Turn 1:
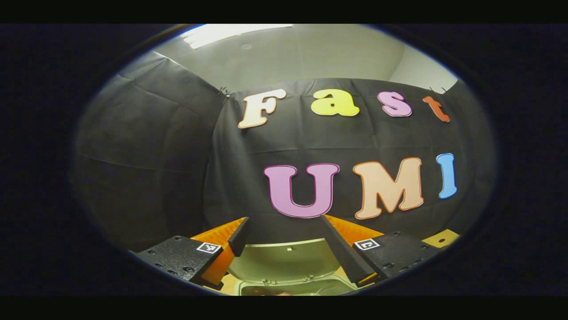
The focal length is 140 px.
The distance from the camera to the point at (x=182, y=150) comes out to 51 centimeters.
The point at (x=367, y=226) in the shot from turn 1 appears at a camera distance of 45 centimeters.
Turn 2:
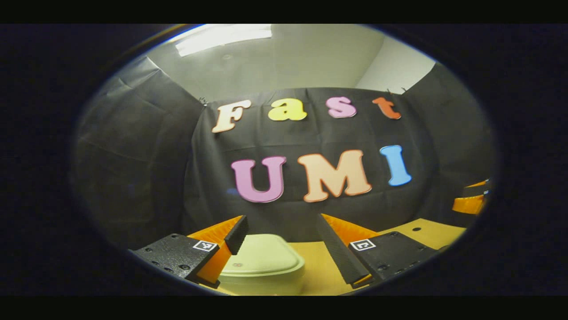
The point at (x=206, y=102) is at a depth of 111 centimeters.
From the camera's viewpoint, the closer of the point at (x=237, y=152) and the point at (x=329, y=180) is the point at (x=329, y=180).
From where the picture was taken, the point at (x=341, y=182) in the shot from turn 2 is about 63 centimeters away.
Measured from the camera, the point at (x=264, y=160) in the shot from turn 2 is 72 centimeters away.
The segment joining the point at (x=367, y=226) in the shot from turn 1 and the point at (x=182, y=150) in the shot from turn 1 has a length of 89 centimeters.
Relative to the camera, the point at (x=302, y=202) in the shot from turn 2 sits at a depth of 66 centimeters.
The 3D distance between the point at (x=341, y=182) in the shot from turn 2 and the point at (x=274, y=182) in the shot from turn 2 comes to 33 centimeters.
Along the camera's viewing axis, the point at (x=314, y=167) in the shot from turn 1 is 54 centimeters out.
